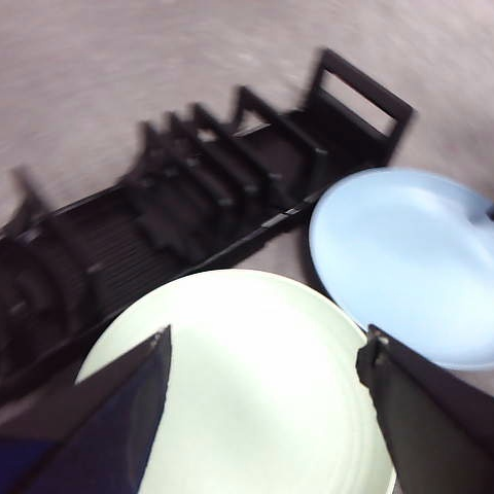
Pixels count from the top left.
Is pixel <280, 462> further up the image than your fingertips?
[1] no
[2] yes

1

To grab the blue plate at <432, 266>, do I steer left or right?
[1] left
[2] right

2

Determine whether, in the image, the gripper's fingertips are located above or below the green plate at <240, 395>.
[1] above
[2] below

1

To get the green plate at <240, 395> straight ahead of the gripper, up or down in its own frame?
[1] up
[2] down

2

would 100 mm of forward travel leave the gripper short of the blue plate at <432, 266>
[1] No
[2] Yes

2

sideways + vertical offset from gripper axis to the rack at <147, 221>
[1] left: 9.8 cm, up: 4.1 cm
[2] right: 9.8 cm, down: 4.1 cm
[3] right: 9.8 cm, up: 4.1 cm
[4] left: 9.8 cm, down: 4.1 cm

4

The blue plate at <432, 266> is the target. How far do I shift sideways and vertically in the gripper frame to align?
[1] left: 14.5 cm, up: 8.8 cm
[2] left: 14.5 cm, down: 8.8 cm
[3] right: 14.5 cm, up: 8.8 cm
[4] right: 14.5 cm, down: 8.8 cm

4

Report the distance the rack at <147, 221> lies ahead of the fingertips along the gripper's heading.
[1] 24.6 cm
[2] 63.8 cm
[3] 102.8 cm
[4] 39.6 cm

1

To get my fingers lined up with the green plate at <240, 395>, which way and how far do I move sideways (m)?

Left: 0.020 m

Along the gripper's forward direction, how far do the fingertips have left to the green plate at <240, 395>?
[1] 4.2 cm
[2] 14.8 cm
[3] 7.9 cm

2

